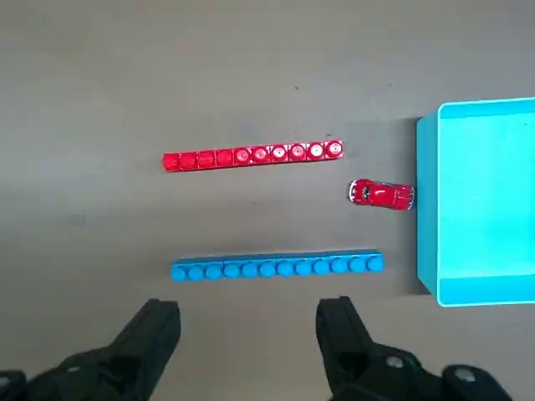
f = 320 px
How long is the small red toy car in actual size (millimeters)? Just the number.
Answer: 113
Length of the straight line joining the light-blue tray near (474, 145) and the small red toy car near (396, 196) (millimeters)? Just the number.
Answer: 169
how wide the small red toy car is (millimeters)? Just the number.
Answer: 44
